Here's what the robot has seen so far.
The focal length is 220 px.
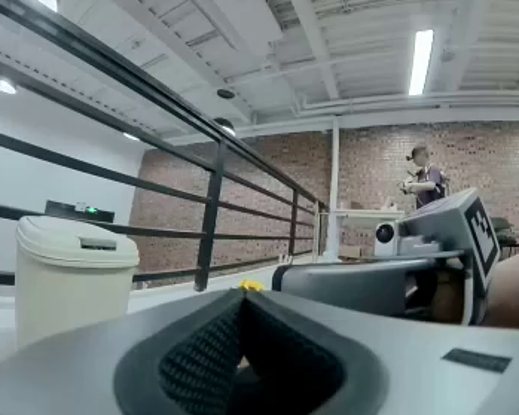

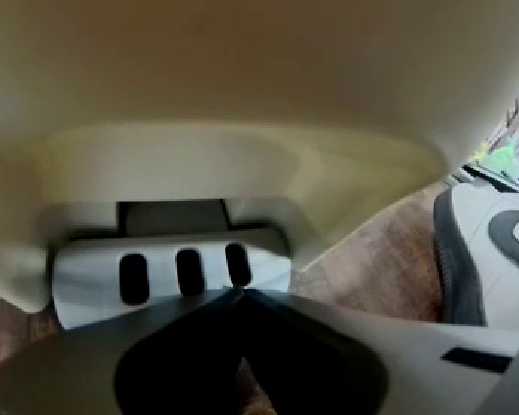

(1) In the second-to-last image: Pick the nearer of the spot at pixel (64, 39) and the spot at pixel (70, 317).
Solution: The spot at pixel (70, 317).
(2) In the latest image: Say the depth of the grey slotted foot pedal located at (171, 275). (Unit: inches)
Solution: 4.3 inches.
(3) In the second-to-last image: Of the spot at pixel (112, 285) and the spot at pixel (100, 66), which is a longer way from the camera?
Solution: The spot at pixel (100, 66).
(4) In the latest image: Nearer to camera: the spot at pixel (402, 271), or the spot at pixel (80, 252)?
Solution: The spot at pixel (80, 252).
